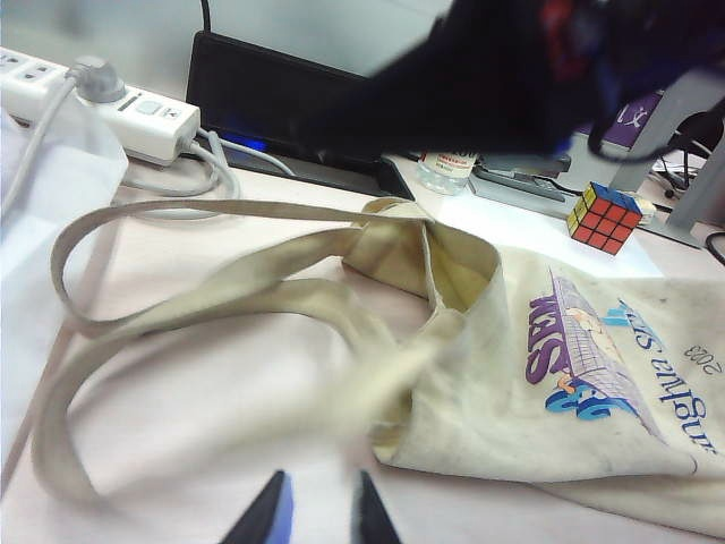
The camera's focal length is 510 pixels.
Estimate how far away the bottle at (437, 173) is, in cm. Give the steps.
Physical size ~ 6.2 cm
Edge pixels: (418, 173), (470, 173)
Apparent size = 470 - 418 = 52 px
Distance = focal length * physical size / apparent size = 510 * 6.2 / 52 = 60.8 cm
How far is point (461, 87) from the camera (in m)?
0.163
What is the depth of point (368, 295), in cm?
39.4
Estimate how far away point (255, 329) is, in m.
0.324
